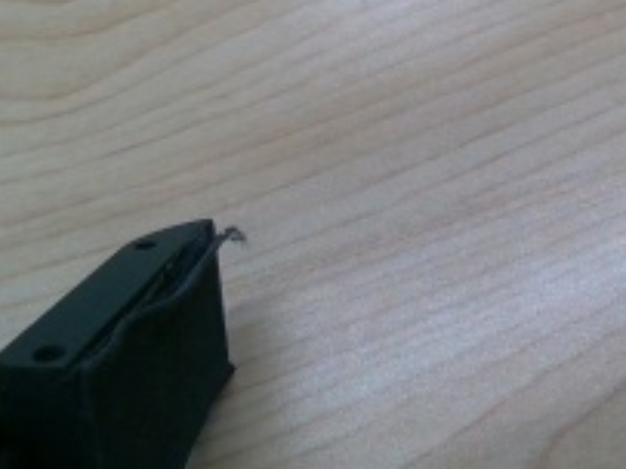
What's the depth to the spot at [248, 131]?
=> around 12.7cm
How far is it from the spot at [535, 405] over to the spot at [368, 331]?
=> around 2.8cm
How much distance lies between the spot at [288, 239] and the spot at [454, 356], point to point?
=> around 3.4cm
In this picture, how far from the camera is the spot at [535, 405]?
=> around 9.6cm
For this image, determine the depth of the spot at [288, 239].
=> around 11.5cm
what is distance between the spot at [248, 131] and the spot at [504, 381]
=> around 6.4cm
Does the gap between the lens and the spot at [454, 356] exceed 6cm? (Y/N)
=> Y
